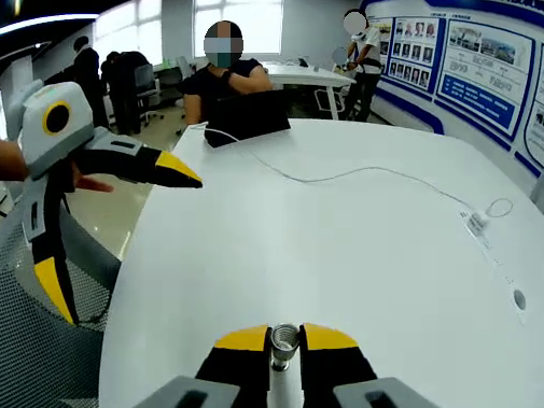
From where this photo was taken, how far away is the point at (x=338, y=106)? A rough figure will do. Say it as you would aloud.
Two hundred eighteen centimetres
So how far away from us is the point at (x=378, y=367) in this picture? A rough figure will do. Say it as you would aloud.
Sixteen centimetres
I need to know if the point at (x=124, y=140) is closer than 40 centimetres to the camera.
Yes
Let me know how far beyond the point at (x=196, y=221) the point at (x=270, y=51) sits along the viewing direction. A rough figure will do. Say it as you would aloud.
Three hundred twenty-six centimetres
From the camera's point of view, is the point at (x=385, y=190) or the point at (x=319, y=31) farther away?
The point at (x=319, y=31)
